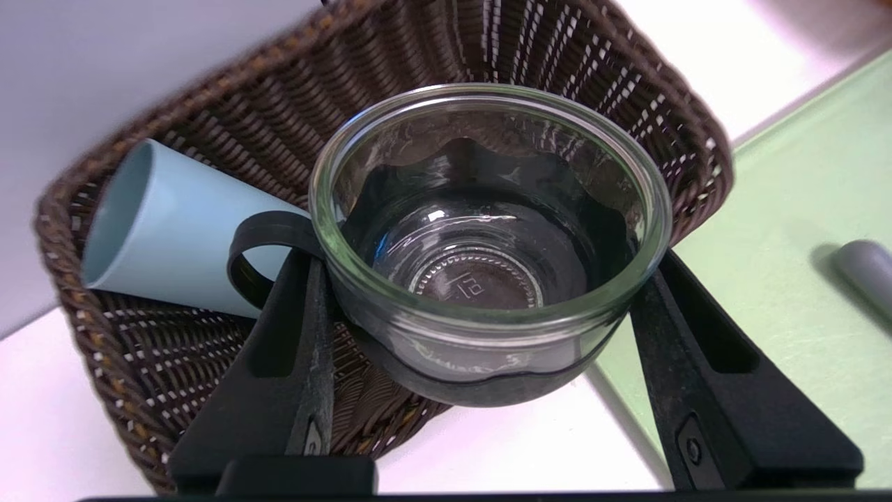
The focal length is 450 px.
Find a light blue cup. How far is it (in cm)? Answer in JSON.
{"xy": [175, 230], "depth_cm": 19.3}
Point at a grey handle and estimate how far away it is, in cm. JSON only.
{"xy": [863, 268], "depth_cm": 25.7}
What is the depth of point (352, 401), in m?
0.25
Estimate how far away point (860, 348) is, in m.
0.26
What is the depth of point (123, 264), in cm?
18.9
